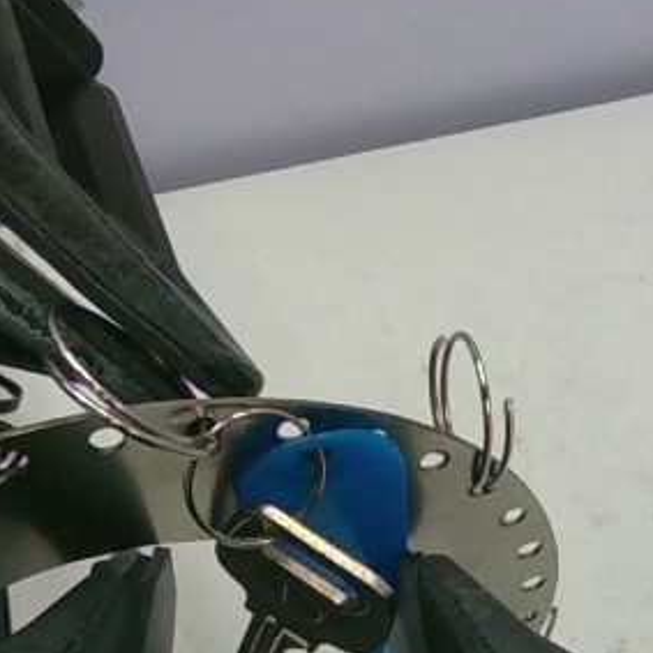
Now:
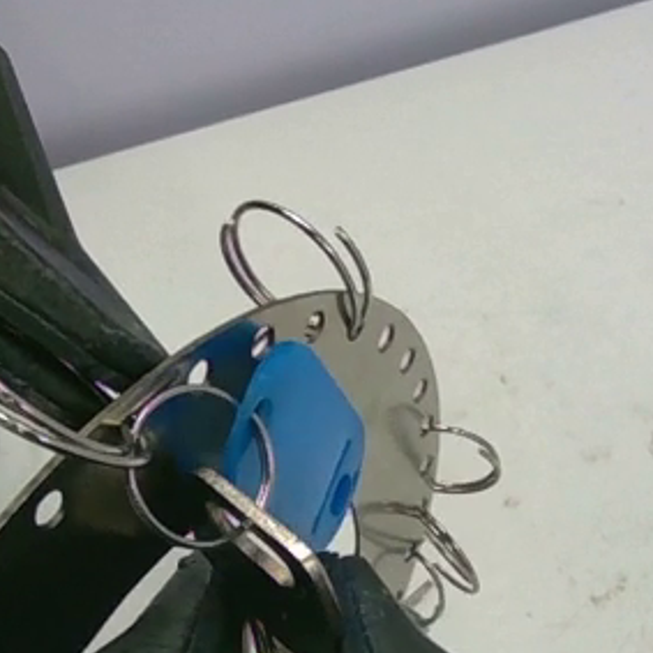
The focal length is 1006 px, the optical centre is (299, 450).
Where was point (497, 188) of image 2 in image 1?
[523, 256]
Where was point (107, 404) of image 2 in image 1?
moved
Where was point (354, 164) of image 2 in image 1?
[386, 224]
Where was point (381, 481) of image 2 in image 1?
moved
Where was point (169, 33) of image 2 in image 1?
[219, 86]
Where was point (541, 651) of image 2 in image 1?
out of view
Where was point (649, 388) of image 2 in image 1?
out of view
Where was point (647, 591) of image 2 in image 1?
out of view
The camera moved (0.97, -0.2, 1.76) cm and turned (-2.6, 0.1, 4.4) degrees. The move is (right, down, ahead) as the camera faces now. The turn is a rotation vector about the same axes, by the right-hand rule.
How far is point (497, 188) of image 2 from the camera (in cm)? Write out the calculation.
Same point in image 1: (523, 256)
Lens distortion: small
Without the rotation = (523, 256) rotated by (2.6, -0.1, -4.4) degrees = (506, 192)
Disparity in x = 506 - 497 = 9 px, too small to triangulate
Depth by eye ≈ 60.6 cm
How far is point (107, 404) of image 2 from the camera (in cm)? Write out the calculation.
Same point in image 1: it moved, so can't triangulate
Depth by eye ≈ 11.5 cm
